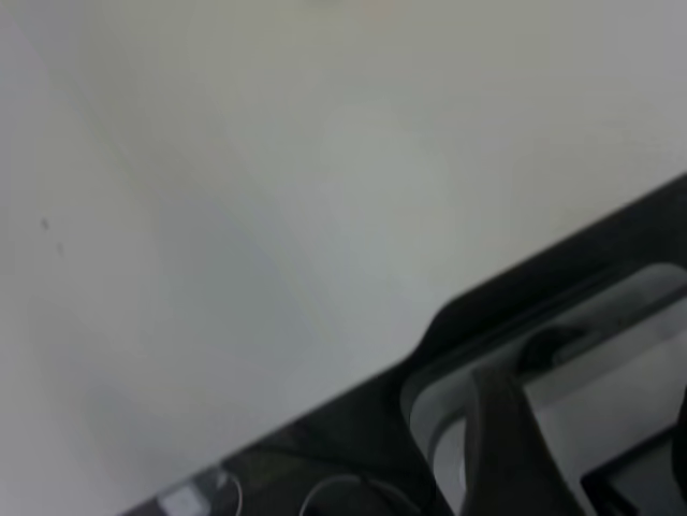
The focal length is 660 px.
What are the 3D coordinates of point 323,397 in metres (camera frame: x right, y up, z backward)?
(-0.022, -0.106, -0.530)

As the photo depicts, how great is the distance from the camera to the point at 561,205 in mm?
531

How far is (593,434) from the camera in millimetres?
880

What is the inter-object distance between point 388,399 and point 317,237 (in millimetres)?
1147

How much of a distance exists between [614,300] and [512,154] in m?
0.646

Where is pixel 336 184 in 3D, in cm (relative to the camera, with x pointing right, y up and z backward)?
(-1.1, 6.4, -51.8)

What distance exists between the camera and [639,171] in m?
0.532

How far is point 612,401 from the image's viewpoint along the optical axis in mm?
878

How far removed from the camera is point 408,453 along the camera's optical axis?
164.4 cm

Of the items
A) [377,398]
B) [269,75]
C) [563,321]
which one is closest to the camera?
[269,75]

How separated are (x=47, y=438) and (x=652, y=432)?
74.1 cm

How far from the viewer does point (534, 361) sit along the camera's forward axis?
1067 millimetres

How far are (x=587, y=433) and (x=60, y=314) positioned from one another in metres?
0.677

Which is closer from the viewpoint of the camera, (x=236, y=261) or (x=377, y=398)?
(x=236, y=261)

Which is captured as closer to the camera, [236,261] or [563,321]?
[236,261]

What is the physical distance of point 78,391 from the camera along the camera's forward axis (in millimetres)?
516

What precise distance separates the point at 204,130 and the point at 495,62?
0.765ft

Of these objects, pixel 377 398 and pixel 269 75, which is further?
pixel 377 398

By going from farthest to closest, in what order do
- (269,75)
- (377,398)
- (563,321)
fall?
(377,398), (563,321), (269,75)

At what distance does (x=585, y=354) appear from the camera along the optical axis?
87.7cm

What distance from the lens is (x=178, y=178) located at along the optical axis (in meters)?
0.509

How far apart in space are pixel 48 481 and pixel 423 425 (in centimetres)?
68.1

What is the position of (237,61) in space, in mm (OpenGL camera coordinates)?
(-87, 156, -507)
